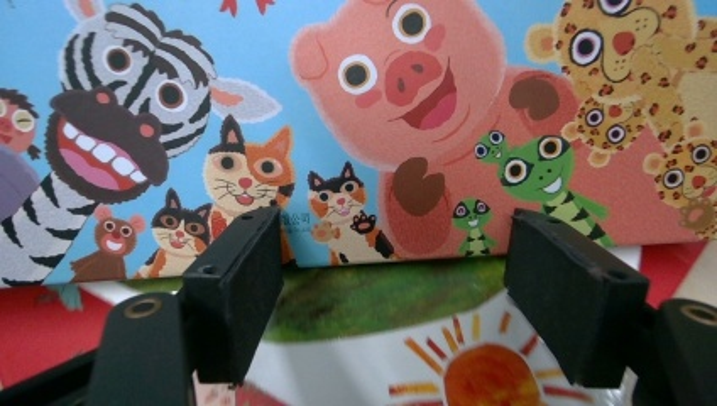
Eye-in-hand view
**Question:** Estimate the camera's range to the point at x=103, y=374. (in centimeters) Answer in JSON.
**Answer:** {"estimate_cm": 4.6}

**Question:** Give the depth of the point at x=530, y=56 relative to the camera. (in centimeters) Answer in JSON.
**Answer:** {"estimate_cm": 7.9}

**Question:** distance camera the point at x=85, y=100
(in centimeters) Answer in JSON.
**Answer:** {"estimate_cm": 8.1}

